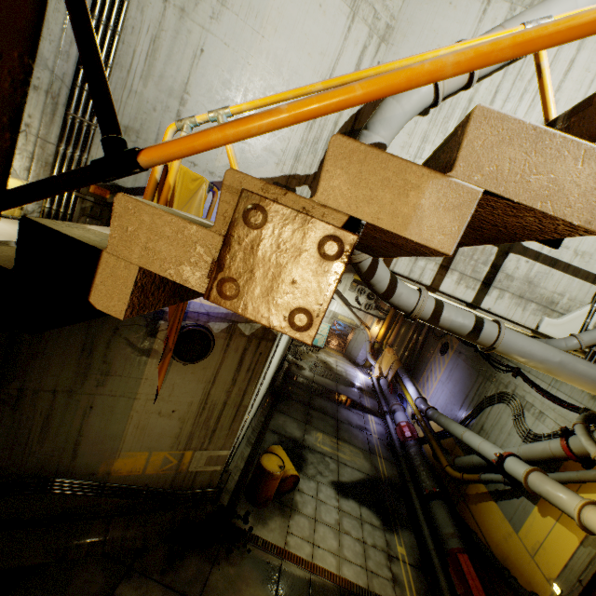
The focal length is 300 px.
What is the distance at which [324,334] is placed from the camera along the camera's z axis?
23938 mm

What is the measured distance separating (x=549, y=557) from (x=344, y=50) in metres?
12.0

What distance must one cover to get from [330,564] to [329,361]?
1465 cm

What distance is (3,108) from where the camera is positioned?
20.0 inches

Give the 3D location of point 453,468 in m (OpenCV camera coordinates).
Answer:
(5.66, 6.20, 10.81)

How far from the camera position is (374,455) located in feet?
42.0

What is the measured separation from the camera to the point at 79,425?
5277 millimetres

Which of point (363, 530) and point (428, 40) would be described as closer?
point (428, 40)

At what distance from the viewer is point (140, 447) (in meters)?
5.93

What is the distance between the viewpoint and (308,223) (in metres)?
1.05

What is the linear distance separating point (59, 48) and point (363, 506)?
12646mm

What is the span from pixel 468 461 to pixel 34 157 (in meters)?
13.4

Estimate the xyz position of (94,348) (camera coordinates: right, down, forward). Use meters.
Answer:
(-3.39, 0.85, 4.96)

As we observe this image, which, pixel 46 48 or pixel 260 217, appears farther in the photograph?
pixel 46 48

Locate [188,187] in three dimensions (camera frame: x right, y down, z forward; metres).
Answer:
(-1.36, -1.38, 3.72)

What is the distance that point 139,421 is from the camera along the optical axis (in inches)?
226

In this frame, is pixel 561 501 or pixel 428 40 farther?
pixel 561 501

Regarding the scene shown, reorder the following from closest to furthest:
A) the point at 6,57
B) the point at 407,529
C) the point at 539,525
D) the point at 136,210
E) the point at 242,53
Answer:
1. the point at 6,57
2. the point at 136,210
3. the point at 242,53
4. the point at 539,525
5. the point at 407,529

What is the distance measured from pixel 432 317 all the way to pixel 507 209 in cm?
462

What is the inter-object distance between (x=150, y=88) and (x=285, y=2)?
245cm

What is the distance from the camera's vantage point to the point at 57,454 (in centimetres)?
528

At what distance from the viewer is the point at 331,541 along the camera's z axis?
8.12 m

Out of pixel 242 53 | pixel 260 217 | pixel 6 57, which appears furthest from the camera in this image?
pixel 242 53
